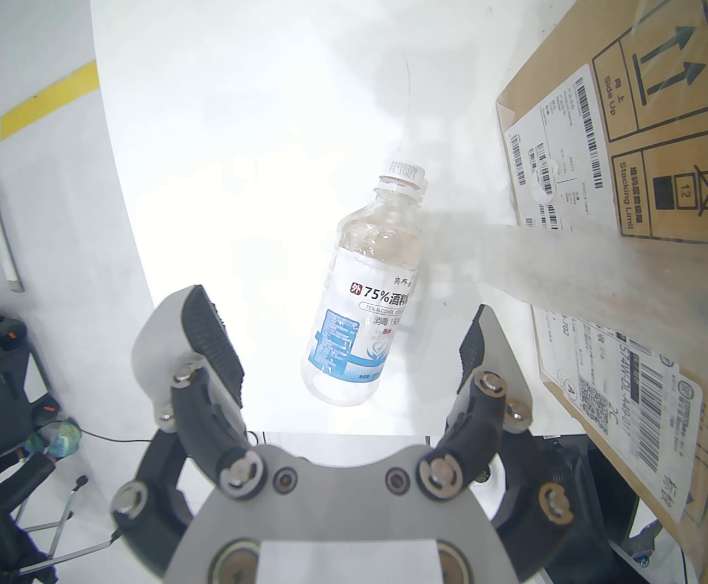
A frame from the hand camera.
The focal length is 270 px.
the depth move for the bottle to reach the box at pixel (603, 118), relative to the camera, is closer
Looking at the image, the box at pixel (603, 118) is positioned relative to the bottle in this vertical direction: up.
To get the white shipping label at pixel (556, 151) to the position of the bottle at pixel (369, 280), move it in camera terms 9.4 centimetres left, 6.6 centimetres down and 3.9 centimetres forward.
